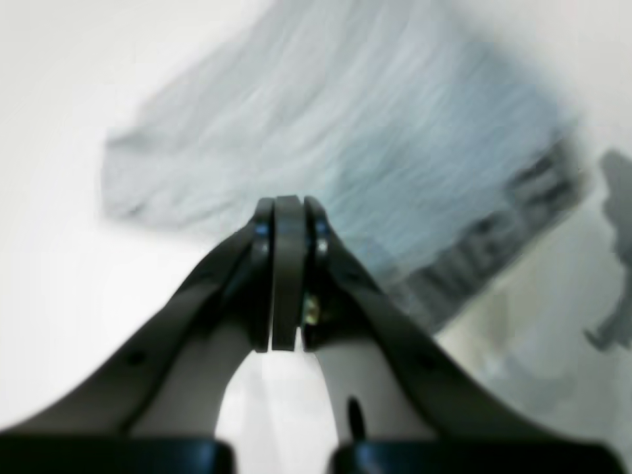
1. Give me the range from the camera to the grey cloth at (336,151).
8.2 inches, roughly.
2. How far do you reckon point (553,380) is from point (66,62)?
It's about 13.0 inches.
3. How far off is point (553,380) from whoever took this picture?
Roughly 8.3 inches.
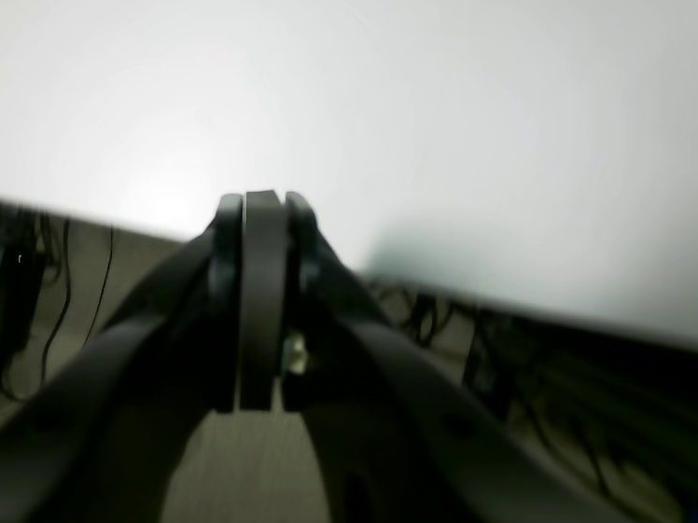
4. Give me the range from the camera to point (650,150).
6.9 inches, roughly.
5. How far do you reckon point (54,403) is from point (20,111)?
It's about 6.5 inches.
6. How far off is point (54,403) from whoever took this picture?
Roughly 2.3 inches.
